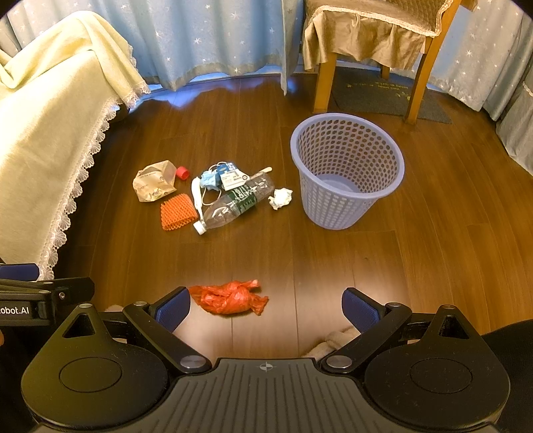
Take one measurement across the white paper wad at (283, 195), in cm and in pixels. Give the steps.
Actual span ≈ 6.8 cm
Endpoints: (269, 203), (292, 191)
Apparent span = √((292 − 269)² + (203 − 191)²) = 26 px
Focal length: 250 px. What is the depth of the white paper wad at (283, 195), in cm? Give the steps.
Depth = focal length × actual span / apparent span = 250 × 6.8 / 26 = 65.4 cm
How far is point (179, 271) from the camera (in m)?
0.58
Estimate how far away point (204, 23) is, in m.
0.69
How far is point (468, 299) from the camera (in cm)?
50.1
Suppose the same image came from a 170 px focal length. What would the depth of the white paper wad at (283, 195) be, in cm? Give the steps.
Depth = focal length × actual span / apparent span = 170 × 6.8 / 26 = 44.5 cm
